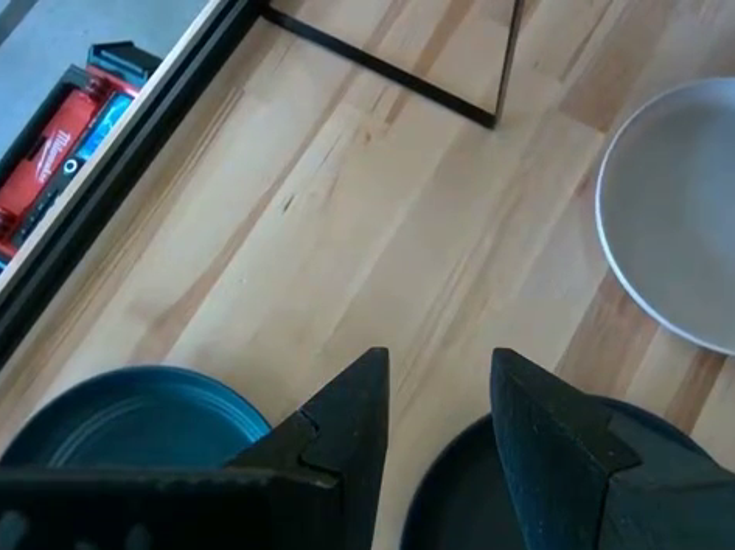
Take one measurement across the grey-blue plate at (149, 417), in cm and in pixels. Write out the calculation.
Physical size ≈ 13.9 cm
Opposite edges: (37, 416), (263, 419)
Size in pixels = √((263 − 37)² + (419 − 416)²) = 226 px
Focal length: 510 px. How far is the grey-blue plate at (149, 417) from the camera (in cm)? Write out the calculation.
Depth = focal length × physical size ÷ size in pixels = 510 × 13.9 ÷ 226 = 31.4 cm
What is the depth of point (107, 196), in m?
0.355
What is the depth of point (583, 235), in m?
0.339
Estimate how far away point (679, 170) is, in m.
0.344
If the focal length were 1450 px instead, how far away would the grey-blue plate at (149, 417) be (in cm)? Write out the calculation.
Depth = focal length × physical size ÷ size in pixels = 1450 × 13.9 ÷ 226 = 89.2 cm
